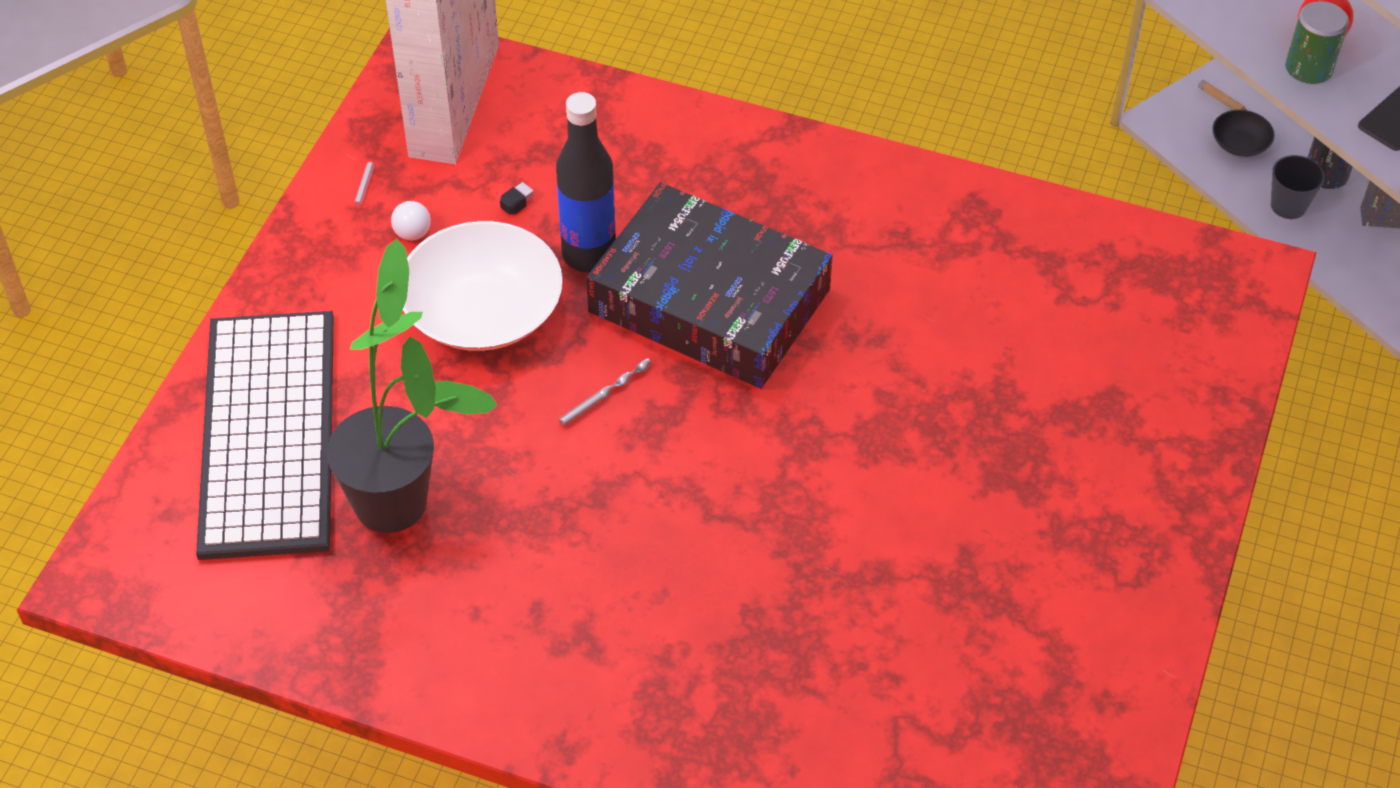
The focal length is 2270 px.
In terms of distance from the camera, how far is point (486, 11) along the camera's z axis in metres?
2.599

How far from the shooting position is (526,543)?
2.264m

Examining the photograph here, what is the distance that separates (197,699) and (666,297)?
1166mm

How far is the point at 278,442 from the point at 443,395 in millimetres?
225

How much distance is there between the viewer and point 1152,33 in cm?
398.5

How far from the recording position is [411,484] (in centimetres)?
219.8

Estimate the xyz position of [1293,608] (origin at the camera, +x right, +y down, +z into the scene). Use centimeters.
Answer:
(85.4, 30.9, 327.3)

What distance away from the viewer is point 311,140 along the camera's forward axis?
382.4cm

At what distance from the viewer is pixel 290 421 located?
91.85 inches

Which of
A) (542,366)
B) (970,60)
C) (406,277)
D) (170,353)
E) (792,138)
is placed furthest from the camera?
(970,60)

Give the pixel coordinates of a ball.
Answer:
[410, 220]

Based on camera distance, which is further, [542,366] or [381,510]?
[542,366]

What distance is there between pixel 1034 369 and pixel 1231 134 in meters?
1.568

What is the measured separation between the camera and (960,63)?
3939 millimetres

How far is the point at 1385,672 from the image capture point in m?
3.209

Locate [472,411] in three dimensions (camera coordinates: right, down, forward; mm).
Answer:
(-219, 17, 2192)

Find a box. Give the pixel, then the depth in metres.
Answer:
(709, 284), 2.390 metres

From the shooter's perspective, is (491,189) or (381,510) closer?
(381,510)

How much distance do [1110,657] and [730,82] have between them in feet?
6.316
